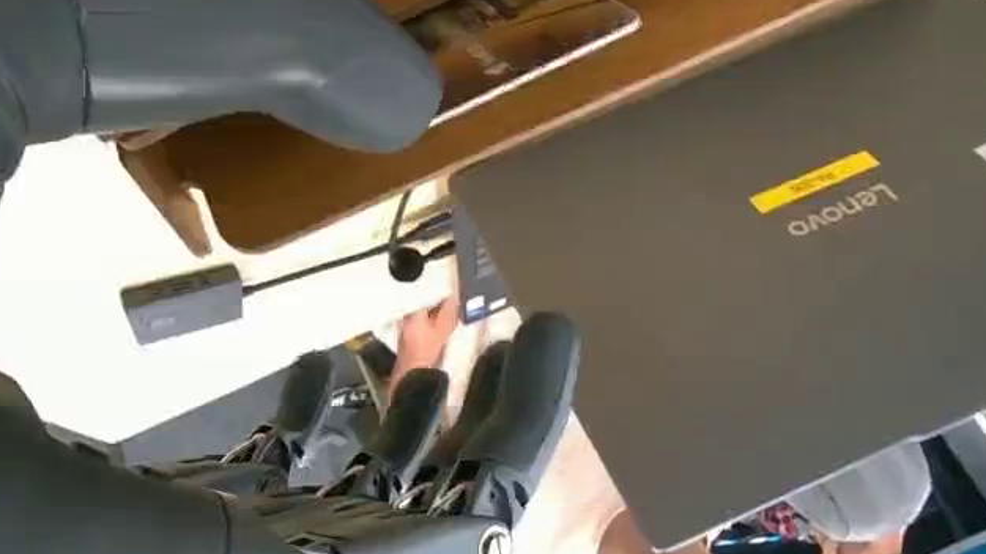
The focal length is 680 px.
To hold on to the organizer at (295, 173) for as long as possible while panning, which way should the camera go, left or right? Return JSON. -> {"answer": "left"}
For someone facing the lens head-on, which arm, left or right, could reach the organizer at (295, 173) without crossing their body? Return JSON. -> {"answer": "right"}
